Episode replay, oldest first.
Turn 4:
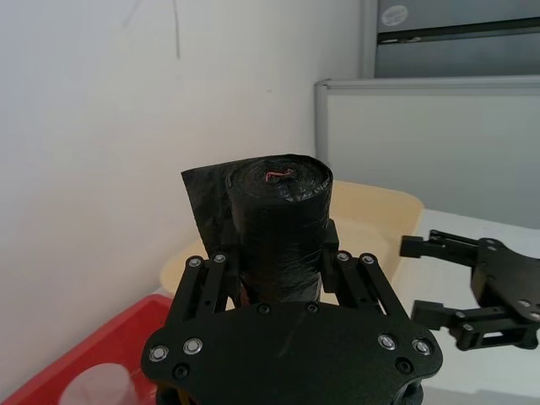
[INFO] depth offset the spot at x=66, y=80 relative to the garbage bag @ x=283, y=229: 17.2 centimeters.
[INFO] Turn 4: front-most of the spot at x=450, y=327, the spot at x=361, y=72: The spot at x=450, y=327.
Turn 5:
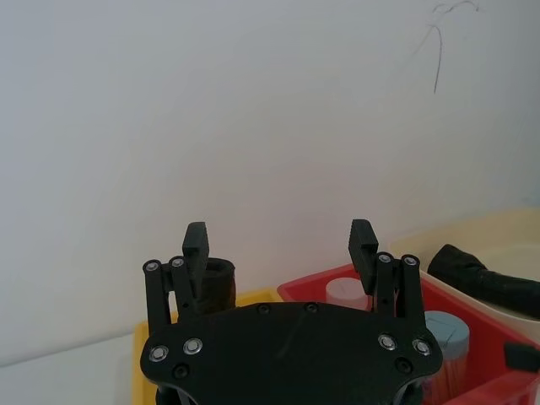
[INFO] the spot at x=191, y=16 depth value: 40.9 centimeters.
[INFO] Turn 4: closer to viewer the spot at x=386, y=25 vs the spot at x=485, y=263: The spot at x=485, y=263.
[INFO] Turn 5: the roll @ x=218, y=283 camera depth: 29.2 centimeters.
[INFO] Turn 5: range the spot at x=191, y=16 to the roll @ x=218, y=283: 32.7 centimeters.
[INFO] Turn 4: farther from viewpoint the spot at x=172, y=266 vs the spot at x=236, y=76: The spot at x=236, y=76.
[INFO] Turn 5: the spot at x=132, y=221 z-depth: 45.2 centimeters.
